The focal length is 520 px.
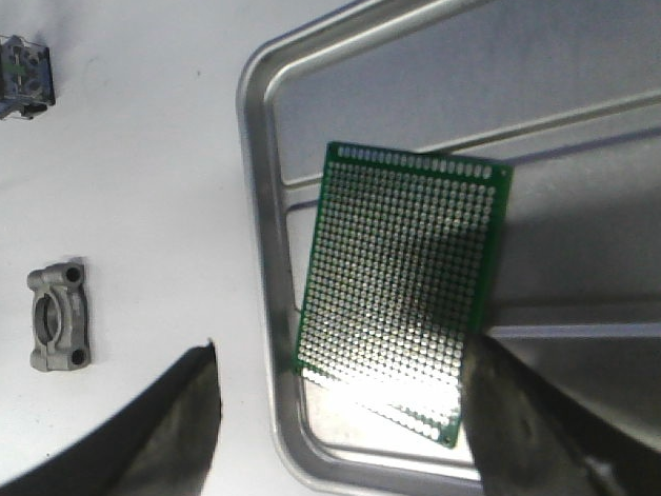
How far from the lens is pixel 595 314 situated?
125 mm

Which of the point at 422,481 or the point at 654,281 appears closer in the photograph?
the point at 654,281

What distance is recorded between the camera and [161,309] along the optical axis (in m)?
0.229

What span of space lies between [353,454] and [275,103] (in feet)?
0.395

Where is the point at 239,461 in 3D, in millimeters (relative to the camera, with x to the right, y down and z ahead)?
(-35, 82, 203)

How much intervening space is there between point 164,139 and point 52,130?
97 mm

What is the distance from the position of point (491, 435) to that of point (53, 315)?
0.817 ft

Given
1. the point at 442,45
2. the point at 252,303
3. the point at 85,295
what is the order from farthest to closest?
the point at 85,295
the point at 252,303
the point at 442,45

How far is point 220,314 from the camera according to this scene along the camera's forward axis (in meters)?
0.207

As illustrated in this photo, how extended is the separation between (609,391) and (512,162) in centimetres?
6.0

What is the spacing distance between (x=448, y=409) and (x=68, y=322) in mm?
195

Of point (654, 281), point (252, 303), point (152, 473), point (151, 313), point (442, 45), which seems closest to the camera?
point (152, 473)

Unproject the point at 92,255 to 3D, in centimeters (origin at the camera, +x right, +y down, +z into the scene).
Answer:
(-11.9, 0.4, 26.0)

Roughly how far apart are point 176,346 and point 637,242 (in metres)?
0.176

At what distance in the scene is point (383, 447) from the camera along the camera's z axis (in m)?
0.162

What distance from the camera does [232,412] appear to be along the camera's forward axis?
20.4cm

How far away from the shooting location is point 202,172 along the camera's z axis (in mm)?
210

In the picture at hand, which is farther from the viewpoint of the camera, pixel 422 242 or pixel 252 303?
pixel 252 303

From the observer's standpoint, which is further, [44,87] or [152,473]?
[44,87]

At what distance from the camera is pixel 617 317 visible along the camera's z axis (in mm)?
123

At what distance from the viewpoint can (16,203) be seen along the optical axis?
12.03 inches

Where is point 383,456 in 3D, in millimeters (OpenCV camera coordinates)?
(16, 64, 162)

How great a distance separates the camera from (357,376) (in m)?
0.165
